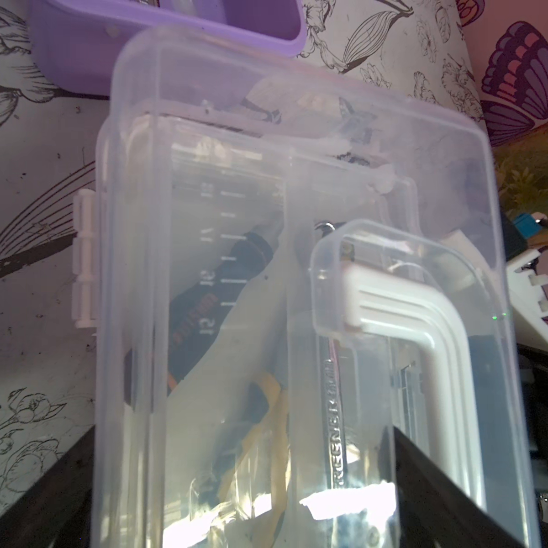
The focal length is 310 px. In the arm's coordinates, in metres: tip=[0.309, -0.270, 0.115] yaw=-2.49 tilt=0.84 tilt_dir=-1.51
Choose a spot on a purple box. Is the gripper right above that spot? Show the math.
Purple box: at (79, 31)
Where the gripper would land: (152, 389)
Offset right in the image ≈ -0.057 m
Offset up in the image ≈ 0.160 m
Image right, in the arm's axes = (cos(yaw), sin(yaw)) = (cos(-2.49), sin(-2.49)) = (-0.795, -0.606)
Image up, in the arm's axes = (-sin(yaw), cos(yaw)) = (0.606, -0.795)
Move = offset right × image right + offset up × image up = -0.057 × (-0.795, -0.606) + 0.160 × (0.606, -0.795) = (0.142, -0.093) m
New position = tip + move = (0.309, -0.270) + (0.142, -0.093) = (0.451, -0.363) m
Length of the move = √(0.142² + (-0.093)²) = 0.170 m
Lined up (within 0.02 m)? 0.170 ≥ 0.02, so no
